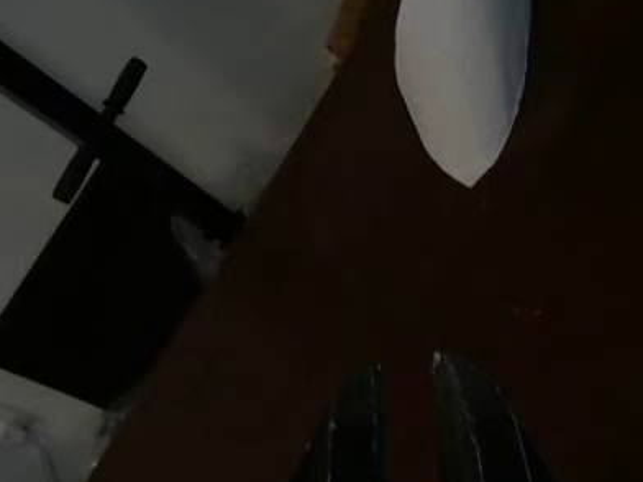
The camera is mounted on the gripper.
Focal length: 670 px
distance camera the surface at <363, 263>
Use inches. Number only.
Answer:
15.5
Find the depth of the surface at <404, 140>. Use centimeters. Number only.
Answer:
42.7
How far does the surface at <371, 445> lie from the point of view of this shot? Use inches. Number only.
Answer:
3.3
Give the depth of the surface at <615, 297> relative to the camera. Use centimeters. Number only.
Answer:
28.4
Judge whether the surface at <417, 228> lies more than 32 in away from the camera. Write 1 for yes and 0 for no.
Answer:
0
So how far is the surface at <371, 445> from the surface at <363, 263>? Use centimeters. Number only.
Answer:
31.2
